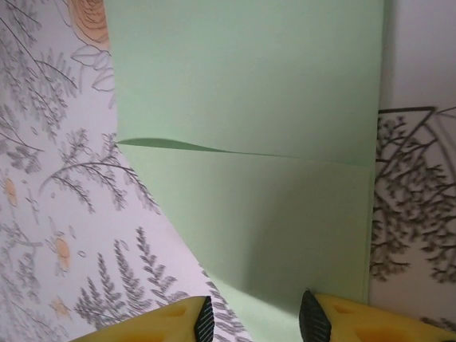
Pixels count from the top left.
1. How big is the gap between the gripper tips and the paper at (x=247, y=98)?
0.062 m.
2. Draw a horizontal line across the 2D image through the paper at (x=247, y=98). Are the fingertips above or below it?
Below.
